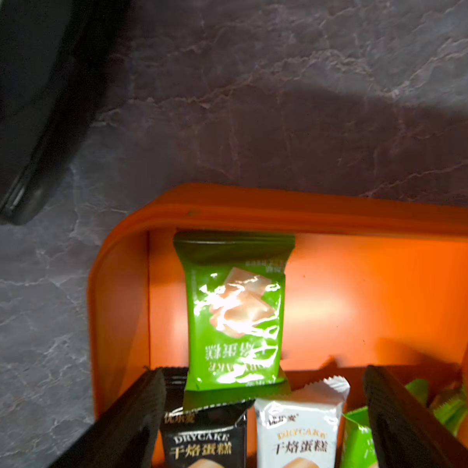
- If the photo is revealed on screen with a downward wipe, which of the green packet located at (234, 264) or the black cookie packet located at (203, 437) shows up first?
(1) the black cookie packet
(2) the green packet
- (2)
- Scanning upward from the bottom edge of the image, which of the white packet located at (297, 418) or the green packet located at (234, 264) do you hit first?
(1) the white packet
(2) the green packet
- (1)
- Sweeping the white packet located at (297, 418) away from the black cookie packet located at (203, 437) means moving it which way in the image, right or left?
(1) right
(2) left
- (1)
